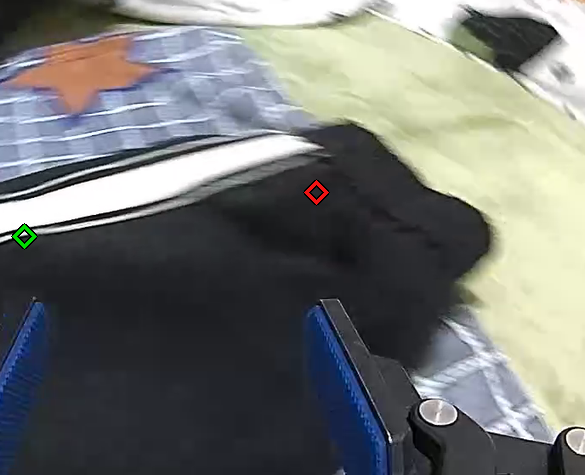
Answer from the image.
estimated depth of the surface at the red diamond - 30.2 cm.
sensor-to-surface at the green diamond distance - 26.6 cm.
